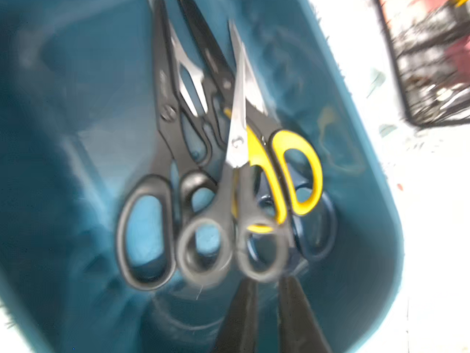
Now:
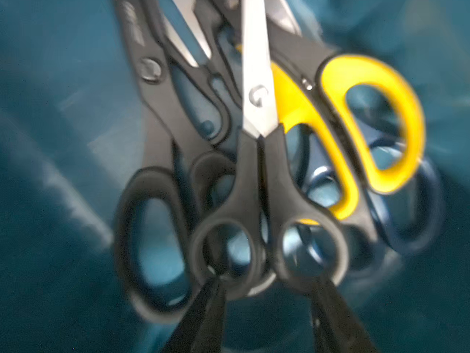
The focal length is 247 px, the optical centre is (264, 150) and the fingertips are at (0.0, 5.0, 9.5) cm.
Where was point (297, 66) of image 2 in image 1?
[259, 129]
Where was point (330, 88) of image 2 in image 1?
[276, 147]
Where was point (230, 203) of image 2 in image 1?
[213, 209]
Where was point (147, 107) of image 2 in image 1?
[161, 135]
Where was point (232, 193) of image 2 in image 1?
[214, 203]
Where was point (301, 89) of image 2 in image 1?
[260, 144]
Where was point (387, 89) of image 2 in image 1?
[307, 155]
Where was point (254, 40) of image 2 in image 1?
[238, 111]
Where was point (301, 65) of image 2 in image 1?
[261, 130]
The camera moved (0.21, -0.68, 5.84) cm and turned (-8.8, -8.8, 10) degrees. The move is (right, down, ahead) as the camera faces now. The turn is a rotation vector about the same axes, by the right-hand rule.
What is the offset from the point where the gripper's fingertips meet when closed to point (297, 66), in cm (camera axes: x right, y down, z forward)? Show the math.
In image 1: (259, 129)
Lens distortion: small, but non-square pixels can throw off triangulation
Depth by eye ≈ 9.2 cm
Right of the camera ≈ 1.2 cm
Down from the camera ≈ -2.9 cm
From the fingertips = (right, down, depth) - fingertips = (1.2, -2.9, 9.2) - (0.0, 5.0, 9.5) = (1.2, -7.9, -0.3) cm
Between the fingers? no
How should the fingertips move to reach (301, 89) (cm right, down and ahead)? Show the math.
In image 1: (260, 144)
Lens distortion: small, but non-square pixels can throw off triangulation
Depth by eye ≈ 9.0 cm
Right of the camera ≈ 1.3 cm
Down from the camera ≈ -2.0 cm
From the fingertips = (right, down, depth) - fingertips = (1.3, -2.0, 9.0) - (0.0, 5.0, 9.5) = (1.3, -7.0, -0.5) cm
Between the fingers? no
